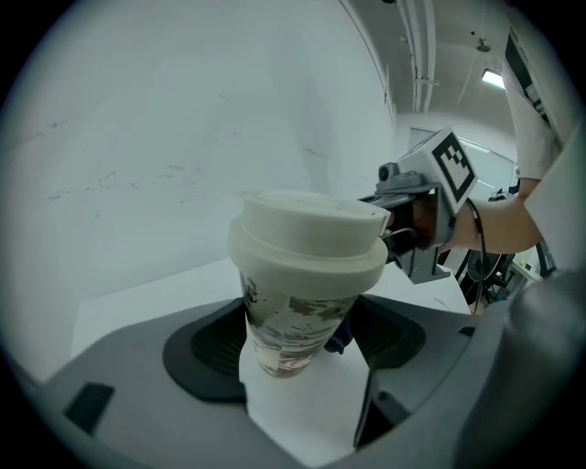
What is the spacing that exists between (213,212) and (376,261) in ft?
1.107

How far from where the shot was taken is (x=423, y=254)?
0.390 feet

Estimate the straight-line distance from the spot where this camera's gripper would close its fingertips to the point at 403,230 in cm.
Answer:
12.0

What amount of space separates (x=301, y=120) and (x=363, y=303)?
0.517 meters

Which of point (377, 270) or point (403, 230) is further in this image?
point (403, 230)

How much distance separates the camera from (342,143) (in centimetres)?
61.3

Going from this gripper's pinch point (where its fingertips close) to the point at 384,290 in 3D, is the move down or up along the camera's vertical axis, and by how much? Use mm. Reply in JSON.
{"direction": "down", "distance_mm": 72}

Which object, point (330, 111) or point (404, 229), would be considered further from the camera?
point (330, 111)

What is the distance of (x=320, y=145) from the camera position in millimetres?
498

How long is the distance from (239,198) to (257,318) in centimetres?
32.8

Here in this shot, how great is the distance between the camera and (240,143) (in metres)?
0.283

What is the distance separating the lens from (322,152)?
52.3cm

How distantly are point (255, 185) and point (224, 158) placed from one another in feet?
0.348

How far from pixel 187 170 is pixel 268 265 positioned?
304 millimetres

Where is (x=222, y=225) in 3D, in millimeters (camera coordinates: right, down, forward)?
(-181, -15, 326)

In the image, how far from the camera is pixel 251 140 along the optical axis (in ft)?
0.982

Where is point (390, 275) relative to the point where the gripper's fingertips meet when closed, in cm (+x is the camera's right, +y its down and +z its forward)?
(23.4, 5.7, 19.1)

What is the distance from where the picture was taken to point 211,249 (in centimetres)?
32.2

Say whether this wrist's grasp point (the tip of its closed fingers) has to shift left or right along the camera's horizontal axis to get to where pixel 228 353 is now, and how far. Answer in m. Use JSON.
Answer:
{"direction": "left", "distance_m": 0.043}

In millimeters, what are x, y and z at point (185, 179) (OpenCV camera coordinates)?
(-219, -106, 226)

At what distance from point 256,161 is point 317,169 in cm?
28.5

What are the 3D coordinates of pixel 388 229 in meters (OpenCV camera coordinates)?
(0.096, -0.003, 0.125)

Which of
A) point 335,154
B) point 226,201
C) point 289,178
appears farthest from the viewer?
point 335,154

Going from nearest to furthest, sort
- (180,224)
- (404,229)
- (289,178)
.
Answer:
(404,229), (180,224), (289,178)

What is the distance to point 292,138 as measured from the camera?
39.0cm

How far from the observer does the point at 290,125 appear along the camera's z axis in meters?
0.363
